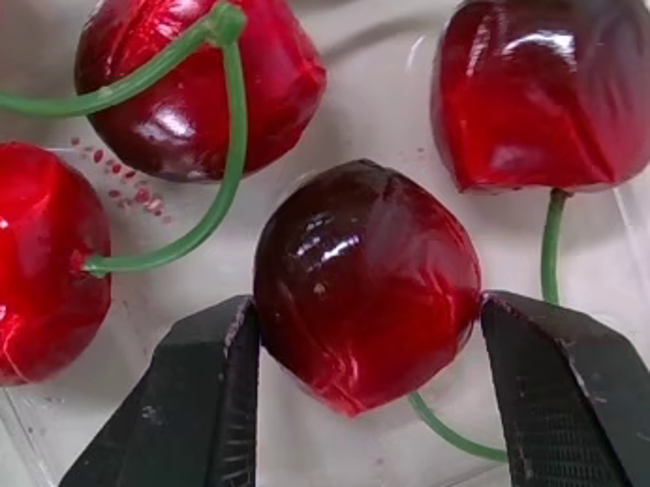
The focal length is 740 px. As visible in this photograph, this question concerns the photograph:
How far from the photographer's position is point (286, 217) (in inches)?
3.72

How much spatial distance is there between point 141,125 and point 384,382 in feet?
0.150

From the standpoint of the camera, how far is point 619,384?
0.232ft

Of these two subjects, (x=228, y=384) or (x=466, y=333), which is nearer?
(x=228, y=384)

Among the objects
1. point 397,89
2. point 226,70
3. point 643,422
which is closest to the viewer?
point 643,422

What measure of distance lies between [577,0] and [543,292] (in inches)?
1.74

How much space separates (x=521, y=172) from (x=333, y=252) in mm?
31

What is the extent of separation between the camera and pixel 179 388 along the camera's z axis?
0.073 metres

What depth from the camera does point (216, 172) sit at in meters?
0.101

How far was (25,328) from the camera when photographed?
0.095 meters

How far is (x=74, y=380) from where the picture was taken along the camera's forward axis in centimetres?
12.0

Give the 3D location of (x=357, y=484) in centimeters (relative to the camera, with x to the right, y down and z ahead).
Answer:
(0.5, 3.9, 11.7)

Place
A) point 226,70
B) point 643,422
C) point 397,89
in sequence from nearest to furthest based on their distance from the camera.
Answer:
point 643,422
point 226,70
point 397,89

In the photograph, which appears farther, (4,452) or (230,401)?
(4,452)

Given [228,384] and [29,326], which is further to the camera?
[29,326]

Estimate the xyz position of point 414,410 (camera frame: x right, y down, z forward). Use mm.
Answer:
(14, 27, 117)

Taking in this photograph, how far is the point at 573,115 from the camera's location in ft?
0.317

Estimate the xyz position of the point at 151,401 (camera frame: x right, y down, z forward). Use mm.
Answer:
(-17, 16, 71)

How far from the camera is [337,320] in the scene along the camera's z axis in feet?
0.299

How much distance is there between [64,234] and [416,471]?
2.55 inches

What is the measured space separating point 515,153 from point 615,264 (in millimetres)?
30

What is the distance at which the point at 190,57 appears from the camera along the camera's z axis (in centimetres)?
9.1

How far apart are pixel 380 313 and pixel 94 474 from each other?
4.0 centimetres
